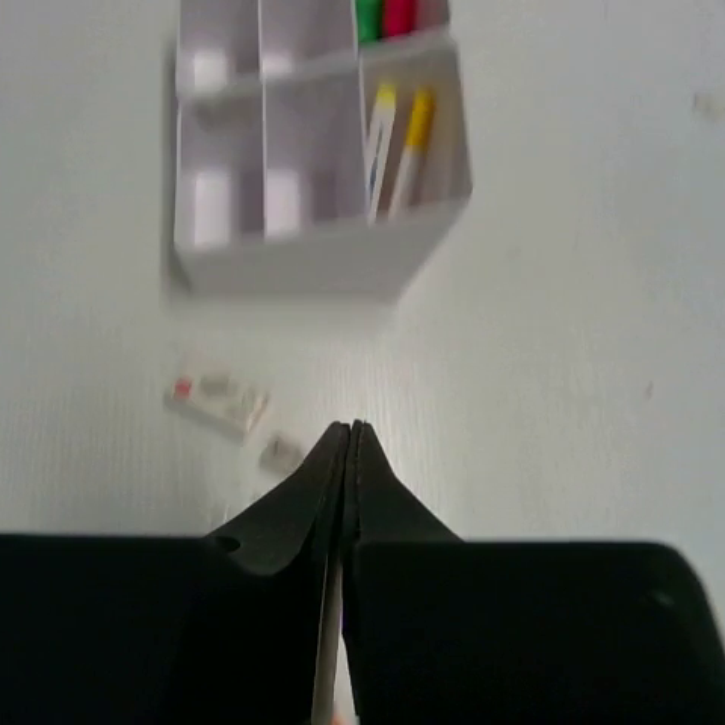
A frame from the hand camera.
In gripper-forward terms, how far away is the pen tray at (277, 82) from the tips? About 9.7 in, forward only.
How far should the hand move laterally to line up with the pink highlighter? Looks like 0.7 in right.
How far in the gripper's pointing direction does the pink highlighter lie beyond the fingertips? About 12.4 in along the axis.
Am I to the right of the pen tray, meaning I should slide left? yep
